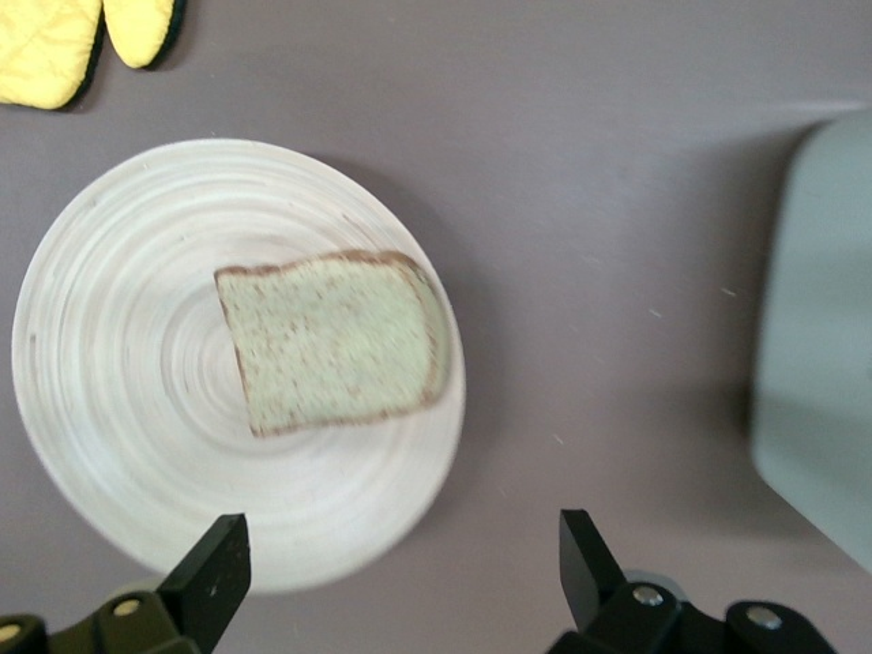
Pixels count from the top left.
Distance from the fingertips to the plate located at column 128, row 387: 12 inches.
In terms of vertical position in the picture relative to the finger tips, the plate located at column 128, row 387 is further up.
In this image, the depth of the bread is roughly 13 inches.
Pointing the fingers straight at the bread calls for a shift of 2 inches left and 1 inch up.
